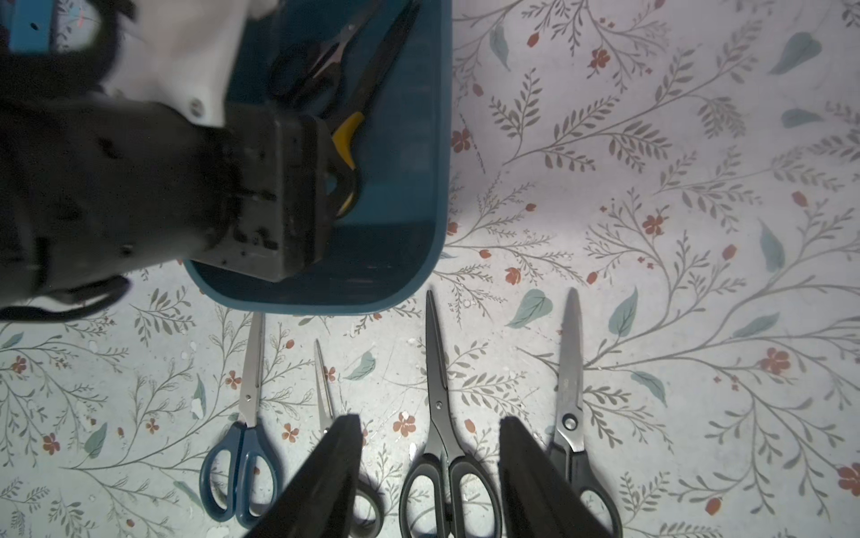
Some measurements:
How far apart sideways are the gripper tips and the black-handled scissors at pixel (x=443, y=460), and in what direction? Roughly is fine.

Best guess: 12 mm to the right.

How far is the black-handled scissors at pixel (x=443, y=460) beyond where the jaws currently end, along the gripper axis? Roughly is fine.

The black-handled scissors at pixel (x=443, y=460) is 73 mm ahead.

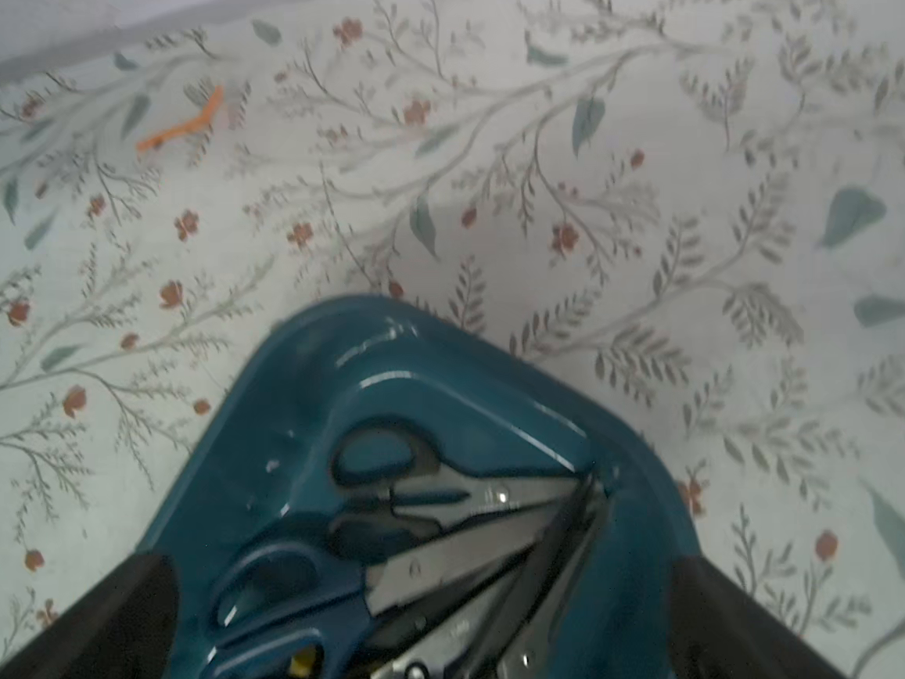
How far apart sideways are the gripper tips and the steel-shanked scissors at pixel (x=325, y=619), and in what direction? Roughly is fine.

Best guess: 36 mm to the left.

How far is the steel-shanked scissors at pixel (x=325, y=619) beyond where the jaws currently end, along the gripper axis? Roughly is fine.

The steel-shanked scissors at pixel (x=325, y=619) is 68 mm ahead.

